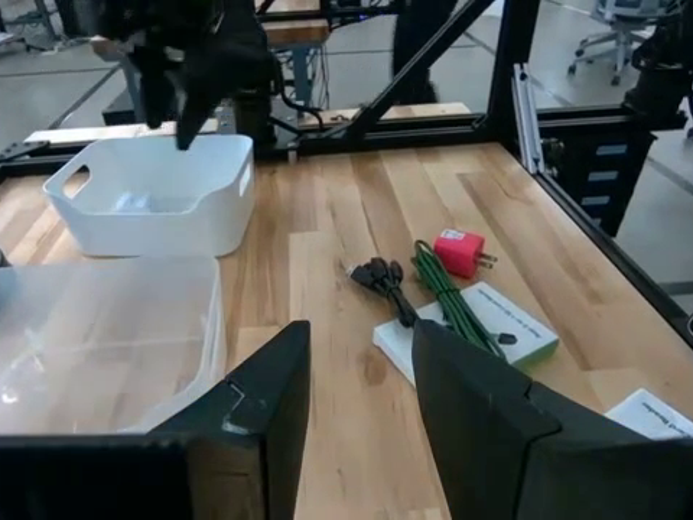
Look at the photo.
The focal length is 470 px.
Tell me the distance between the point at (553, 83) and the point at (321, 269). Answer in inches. 142.7 in
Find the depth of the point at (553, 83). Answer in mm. 3484 mm
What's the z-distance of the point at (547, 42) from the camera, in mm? 4418 mm
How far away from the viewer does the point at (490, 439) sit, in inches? 2.8 in
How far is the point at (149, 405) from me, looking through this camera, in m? 0.340 m
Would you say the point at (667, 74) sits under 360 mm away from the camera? no
